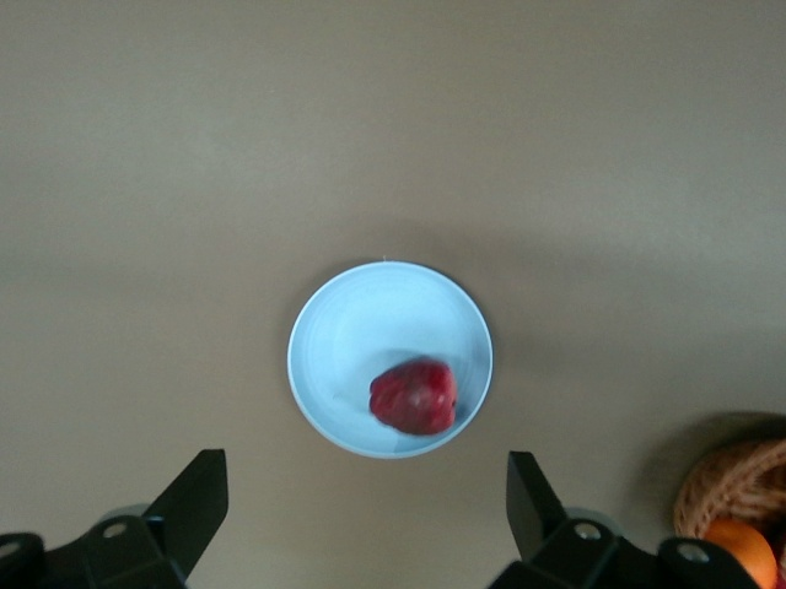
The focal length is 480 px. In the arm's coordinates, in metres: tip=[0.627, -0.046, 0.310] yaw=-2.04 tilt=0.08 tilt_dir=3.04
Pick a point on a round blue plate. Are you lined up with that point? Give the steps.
Round blue plate: pixel (344, 333)
Where the gripper would land: (377, 312)
Gap right in the picture ~ -0.033 m
Gap up in the picture ~ -0.020 m
Picture right, in the arm's axes = (cos(yaw), sin(yaw)) = (cos(-2.04), sin(-2.04)) = (-0.452, -0.892)
Picture up, in the arm's axes = (-sin(yaw), cos(yaw)) = (0.892, -0.452)
Move = gap right * picture right + gap up * picture up = -0.033 * (-0.452, -0.892) + (-0.020) * (0.892, -0.452) = (-0.003, 0.038) m
Goal = tip + move = (0.627, -0.046) + (-0.003, 0.038) = (0.624, -0.008) m
Length of the move = sqrt((-0.003)**2 + 0.038**2) = 0.038 m
Lined up (within 0.02 m)? 0.038 >= 0.02, so no
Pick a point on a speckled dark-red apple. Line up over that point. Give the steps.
Speckled dark-red apple: pixel (413, 394)
Where the gripper would land: (377, 312)
Gap right in the picture ~ 0.032 m
Gap up in the picture ~ -0.067 m
Picture right, in the arm's axes = (cos(yaw), sin(yaw)) = (cos(-2.04), sin(-2.04)) = (-0.452, -0.892)
Picture up, in the arm's axes = (-sin(yaw), cos(yaw)) = (0.892, -0.452)
Move = gap right * picture right + gap up * picture up = 0.032 * (-0.452, -0.892) + (-0.067) * (0.892, -0.452) = (-0.074, 0.002) m
Goal = tip + move = (0.627, -0.046) + (-0.074, 0.002) = (0.553, -0.044) m
Length of the move = sqrt((-0.074)**2 + 0.002**2) = 0.074 m
Already lined up (within 0.02 m)? 0.074 >= 0.02, so no
